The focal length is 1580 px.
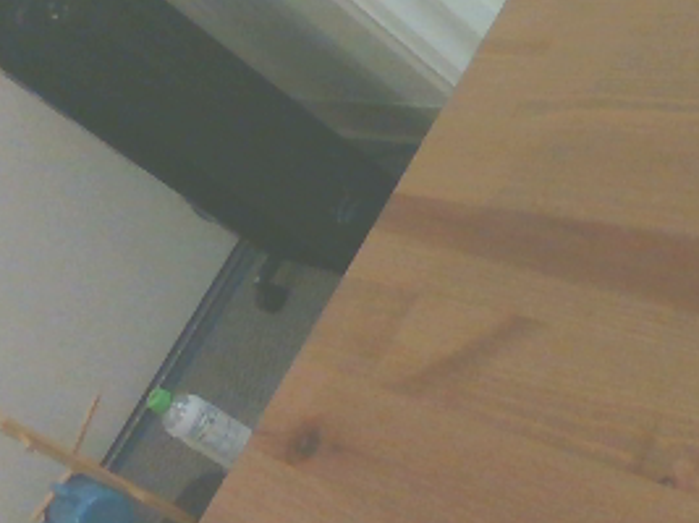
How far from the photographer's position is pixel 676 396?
1.791 ft

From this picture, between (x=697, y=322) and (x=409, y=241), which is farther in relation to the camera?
(x=409, y=241)

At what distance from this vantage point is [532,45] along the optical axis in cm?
74.9

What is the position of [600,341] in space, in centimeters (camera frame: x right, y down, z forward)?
(9.4, 3.0, 59.1)

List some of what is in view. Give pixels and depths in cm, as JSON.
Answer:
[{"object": "wooden tabletop", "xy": [600, 372], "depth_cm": 58.1}]

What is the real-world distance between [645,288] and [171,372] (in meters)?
2.062

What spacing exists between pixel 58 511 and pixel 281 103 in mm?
616

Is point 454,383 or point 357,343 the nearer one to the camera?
point 454,383

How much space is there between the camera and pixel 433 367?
66.5 centimetres

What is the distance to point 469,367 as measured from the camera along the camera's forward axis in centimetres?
64.5

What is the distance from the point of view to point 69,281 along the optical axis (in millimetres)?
2496

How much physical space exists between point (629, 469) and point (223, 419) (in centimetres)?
169.8

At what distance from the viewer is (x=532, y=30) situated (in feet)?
2.492

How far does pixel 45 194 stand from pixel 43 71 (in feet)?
1.540

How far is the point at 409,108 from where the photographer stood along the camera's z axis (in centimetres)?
228.2

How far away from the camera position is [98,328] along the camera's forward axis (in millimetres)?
2535

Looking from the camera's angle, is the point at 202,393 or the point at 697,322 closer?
the point at 697,322

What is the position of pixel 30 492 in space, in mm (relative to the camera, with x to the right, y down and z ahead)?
(-486, 354, 2512)
